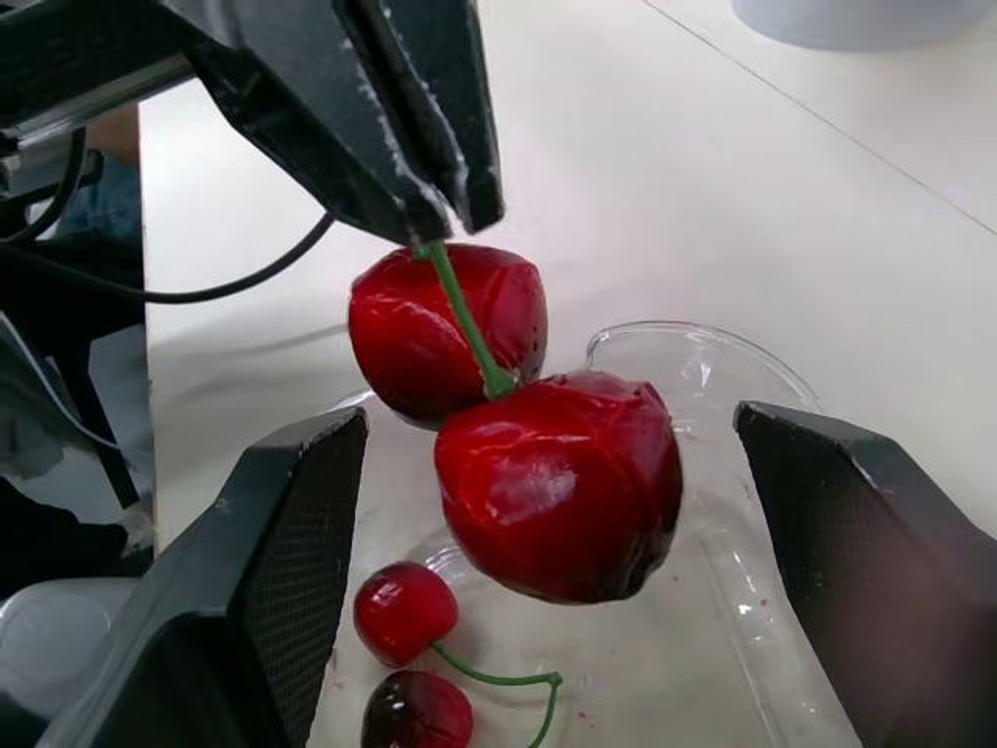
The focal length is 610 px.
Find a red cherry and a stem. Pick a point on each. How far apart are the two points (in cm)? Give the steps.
Red cherry: pixel (558, 471), depth ≈ 6.9 cm
Stem: pixel (500, 382), depth ≈ 8.2 cm
Difference across the image ≈ 1.2 cm
Depth difference = 8.2 − 6.9 = 1.3 cm
Total distance = √(difference across the image² + depth difference²) = √(1.2² + 1.3²) = 1.8 cm
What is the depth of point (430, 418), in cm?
9.1
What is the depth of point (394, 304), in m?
0.09
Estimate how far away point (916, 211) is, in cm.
29.0
